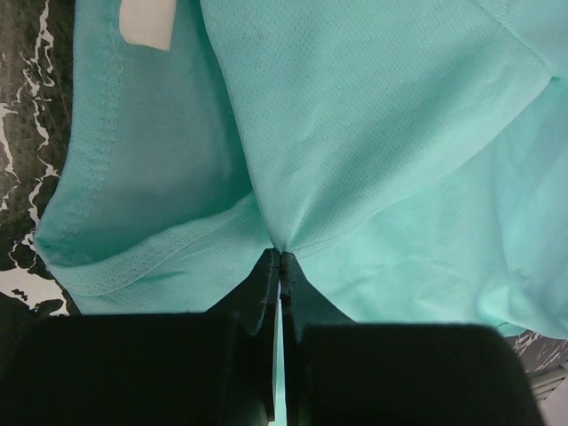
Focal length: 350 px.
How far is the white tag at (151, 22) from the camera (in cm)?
9.7
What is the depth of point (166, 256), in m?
0.146
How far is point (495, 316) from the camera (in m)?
0.328
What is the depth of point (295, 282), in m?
0.104
